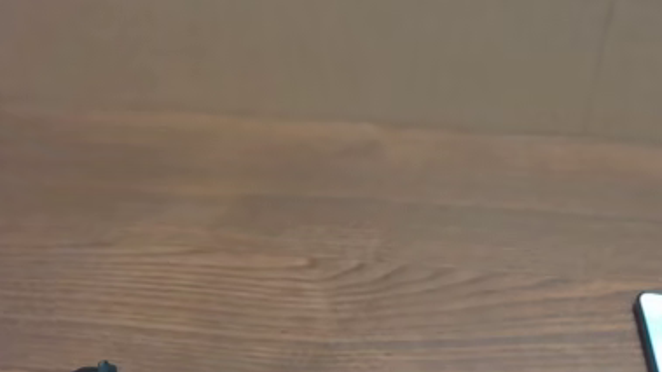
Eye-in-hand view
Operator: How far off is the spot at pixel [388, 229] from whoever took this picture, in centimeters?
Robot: 44.0 cm
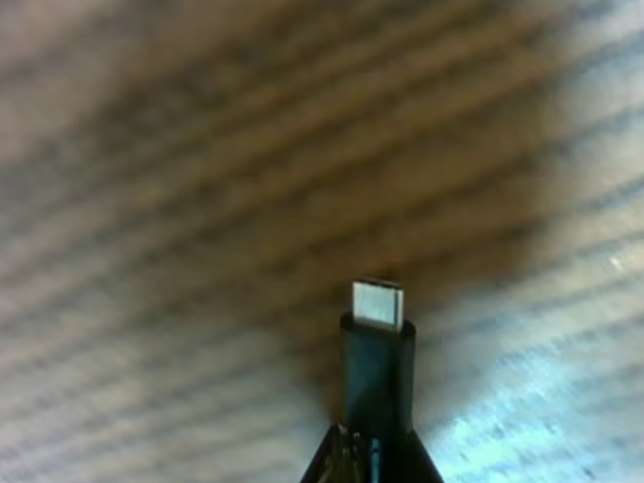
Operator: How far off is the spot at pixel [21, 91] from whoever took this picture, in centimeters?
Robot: 8.2 cm
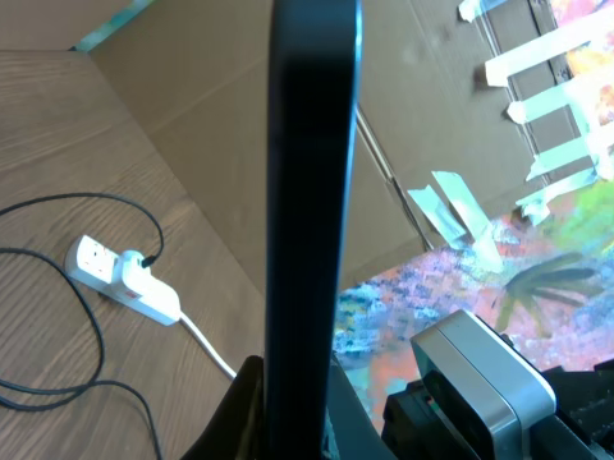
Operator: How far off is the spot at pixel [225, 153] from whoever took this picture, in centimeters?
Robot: 95.6 cm
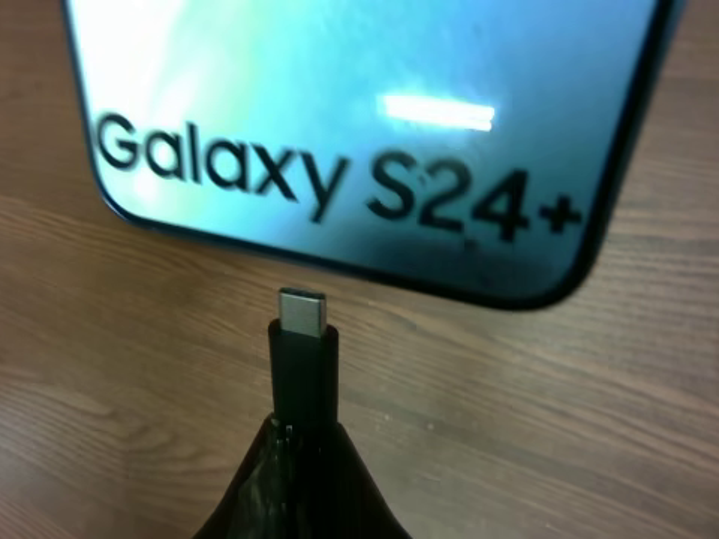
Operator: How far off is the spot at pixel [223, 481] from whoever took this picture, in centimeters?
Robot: 40.1 cm
